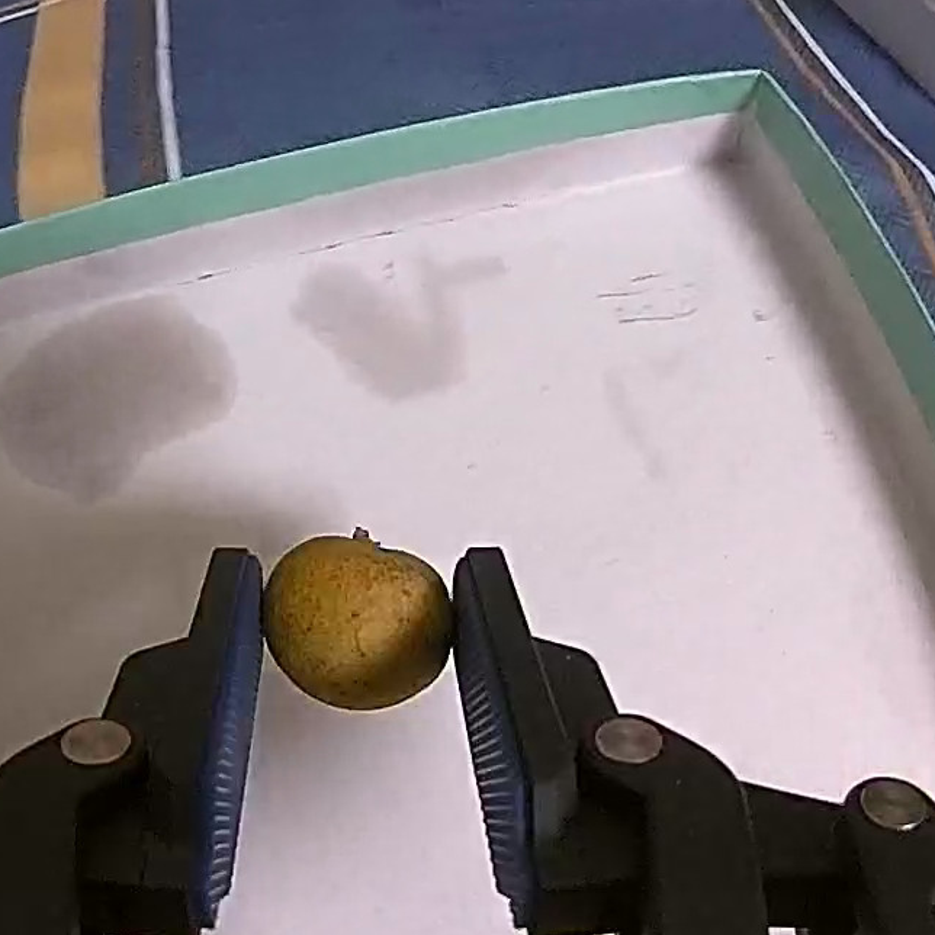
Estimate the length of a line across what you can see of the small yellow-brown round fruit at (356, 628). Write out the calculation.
True size ~ 2.5 cm
Edges: (356, 530), (356, 712)
Size in the image = 712 - 530 = 182 px
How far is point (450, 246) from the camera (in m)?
0.218
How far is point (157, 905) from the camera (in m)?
0.062
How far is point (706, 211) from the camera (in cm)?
21.4
